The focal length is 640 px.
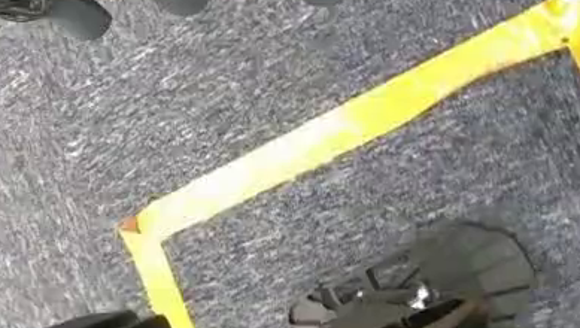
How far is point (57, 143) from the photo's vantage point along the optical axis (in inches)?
29.76

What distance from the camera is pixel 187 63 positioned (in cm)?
69.5

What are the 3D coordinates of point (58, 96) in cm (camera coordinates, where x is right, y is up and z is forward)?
(-28.7, 8.4, 75.6)

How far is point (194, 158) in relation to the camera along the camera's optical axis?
0.692 metres

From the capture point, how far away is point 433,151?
611 mm

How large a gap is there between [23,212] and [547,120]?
23.42 inches

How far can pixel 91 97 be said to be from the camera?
2.425ft

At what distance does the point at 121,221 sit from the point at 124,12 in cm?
24.4

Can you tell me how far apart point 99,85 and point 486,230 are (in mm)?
443

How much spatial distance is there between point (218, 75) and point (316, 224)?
0.188 m

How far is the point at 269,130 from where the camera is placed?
663 millimetres

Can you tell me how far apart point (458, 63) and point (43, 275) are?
0.535 metres

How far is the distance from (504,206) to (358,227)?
128 mm

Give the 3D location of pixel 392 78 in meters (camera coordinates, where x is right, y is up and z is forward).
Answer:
(0.092, 0.080, 0.621)

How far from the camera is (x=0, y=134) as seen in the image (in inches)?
31.06

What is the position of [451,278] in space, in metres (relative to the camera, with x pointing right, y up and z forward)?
(0.137, -0.100, 0.601)

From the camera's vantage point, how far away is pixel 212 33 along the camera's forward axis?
0.684 meters

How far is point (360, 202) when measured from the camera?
0.634m
